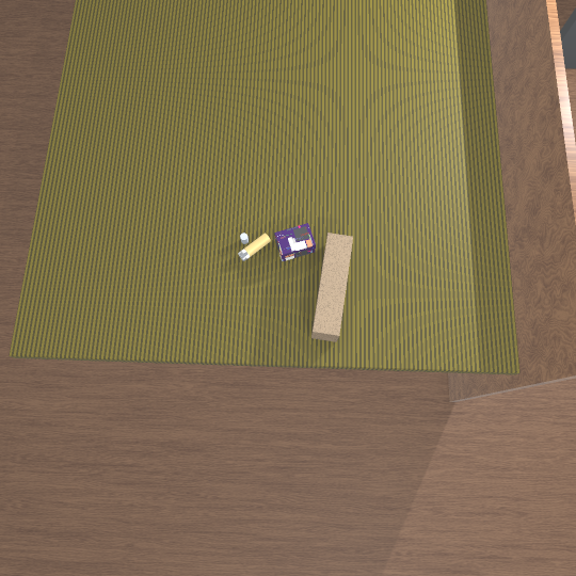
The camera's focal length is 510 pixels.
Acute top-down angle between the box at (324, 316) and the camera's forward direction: 11 deg
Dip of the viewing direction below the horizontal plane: 74 deg
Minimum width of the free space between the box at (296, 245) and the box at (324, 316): 1.9 centimeters
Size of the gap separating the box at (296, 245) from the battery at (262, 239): 0.9 centimeters
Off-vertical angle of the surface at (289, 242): 90 deg
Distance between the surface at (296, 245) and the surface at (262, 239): 7.4 centimeters
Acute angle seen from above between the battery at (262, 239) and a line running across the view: 39 deg
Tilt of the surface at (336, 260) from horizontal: 0 deg
